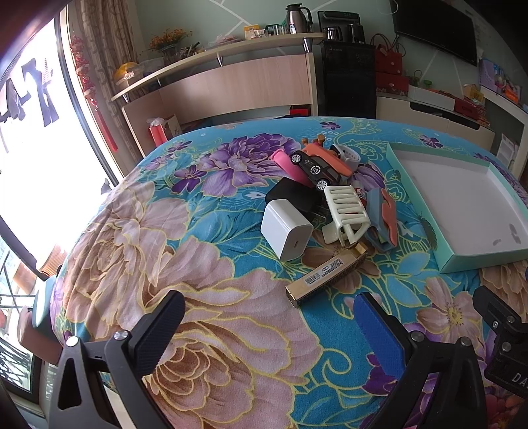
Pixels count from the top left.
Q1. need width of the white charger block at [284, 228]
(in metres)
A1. 0.052 metres

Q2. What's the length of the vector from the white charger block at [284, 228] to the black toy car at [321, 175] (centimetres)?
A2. 7.3 centimetres

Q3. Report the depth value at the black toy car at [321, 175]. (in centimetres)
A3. 19.3 centimetres

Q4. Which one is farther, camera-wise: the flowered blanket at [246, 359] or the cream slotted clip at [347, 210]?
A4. The cream slotted clip

